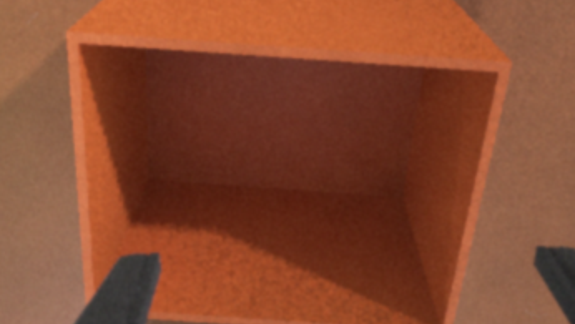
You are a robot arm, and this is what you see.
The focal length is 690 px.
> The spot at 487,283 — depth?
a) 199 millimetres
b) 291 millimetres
b)
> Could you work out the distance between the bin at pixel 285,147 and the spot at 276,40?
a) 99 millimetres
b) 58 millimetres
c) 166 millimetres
a)
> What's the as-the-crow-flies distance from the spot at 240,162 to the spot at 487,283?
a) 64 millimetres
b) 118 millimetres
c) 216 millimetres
b)
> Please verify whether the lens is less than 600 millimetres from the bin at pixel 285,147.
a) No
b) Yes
b)
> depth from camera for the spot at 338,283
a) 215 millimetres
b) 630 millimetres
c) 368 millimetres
a)
